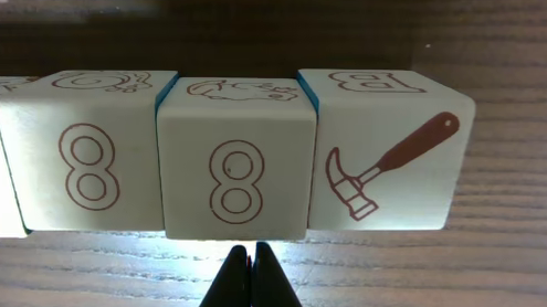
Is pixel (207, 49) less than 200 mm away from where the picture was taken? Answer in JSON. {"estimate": true}
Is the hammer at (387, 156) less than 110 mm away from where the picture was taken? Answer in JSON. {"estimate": true}
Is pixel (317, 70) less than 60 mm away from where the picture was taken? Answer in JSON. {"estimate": false}
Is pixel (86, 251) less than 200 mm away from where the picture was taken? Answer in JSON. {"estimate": true}
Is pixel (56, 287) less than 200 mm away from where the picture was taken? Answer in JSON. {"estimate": true}
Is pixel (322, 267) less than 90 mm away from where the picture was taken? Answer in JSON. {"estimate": false}
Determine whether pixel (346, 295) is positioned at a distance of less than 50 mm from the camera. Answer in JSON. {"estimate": false}
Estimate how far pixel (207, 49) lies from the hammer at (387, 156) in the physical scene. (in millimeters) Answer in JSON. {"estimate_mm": 50}
